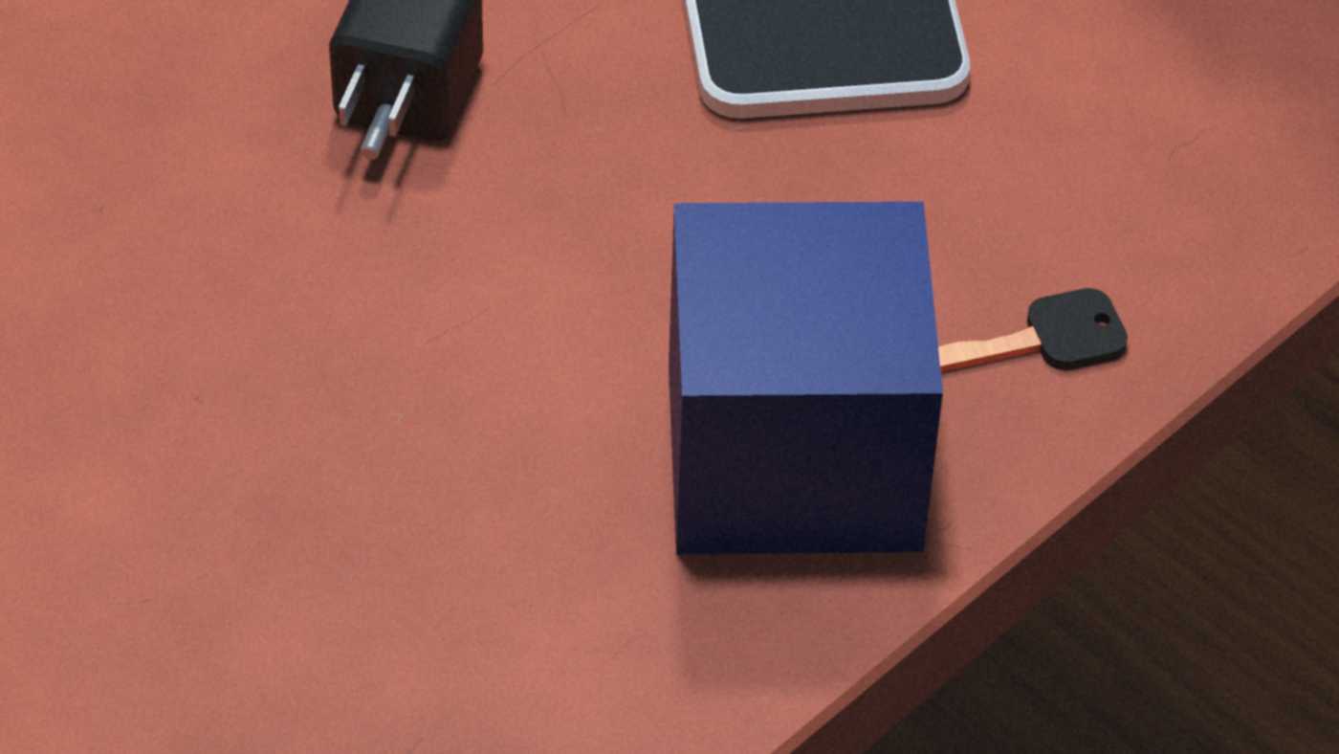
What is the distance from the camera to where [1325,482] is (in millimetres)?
1732

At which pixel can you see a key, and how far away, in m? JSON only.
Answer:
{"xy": [1053, 335], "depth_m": 0.880}

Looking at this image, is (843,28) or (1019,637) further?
(1019,637)

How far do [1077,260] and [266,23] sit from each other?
0.218 meters

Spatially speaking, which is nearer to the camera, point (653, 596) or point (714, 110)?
point (653, 596)

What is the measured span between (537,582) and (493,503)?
0.025 m

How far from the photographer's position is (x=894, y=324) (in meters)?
0.810

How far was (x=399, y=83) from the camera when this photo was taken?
90.6cm

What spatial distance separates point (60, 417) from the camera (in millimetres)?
861

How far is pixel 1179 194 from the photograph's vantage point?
3.003ft

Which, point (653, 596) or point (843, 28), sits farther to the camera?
point (843, 28)

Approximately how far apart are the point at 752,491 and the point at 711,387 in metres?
0.035

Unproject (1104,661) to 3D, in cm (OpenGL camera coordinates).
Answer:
(19.6, -12.8, -166.3)

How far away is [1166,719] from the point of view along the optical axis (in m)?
1.643

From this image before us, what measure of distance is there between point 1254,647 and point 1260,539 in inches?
2.46

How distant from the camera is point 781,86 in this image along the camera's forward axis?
0.925 meters

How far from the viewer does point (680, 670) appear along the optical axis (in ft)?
2.685

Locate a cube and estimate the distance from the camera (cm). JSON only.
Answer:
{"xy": [802, 377], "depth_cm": 80.0}

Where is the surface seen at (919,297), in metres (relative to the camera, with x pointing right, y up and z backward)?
(0.055, 0.018, -0.816)
